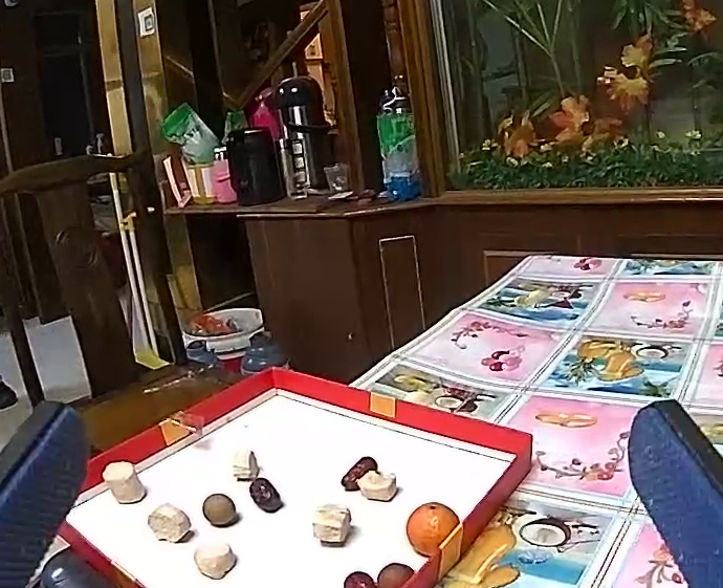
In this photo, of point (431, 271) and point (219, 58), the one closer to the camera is point (431, 271).
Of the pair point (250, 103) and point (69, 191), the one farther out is point (250, 103).
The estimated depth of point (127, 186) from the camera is 2.2 m.
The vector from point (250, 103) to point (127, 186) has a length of 0.6 m.
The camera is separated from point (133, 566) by 0.4 m.
